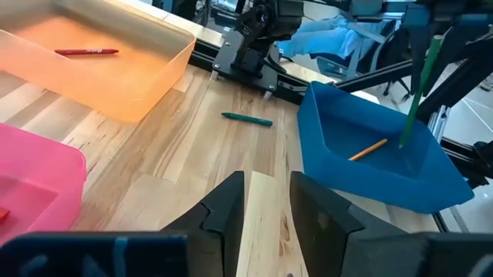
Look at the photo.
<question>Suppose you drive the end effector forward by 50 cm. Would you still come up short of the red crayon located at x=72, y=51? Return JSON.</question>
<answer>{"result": false}</answer>
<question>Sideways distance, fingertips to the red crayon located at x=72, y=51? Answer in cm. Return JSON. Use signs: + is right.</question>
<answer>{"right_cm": -28.8}</answer>
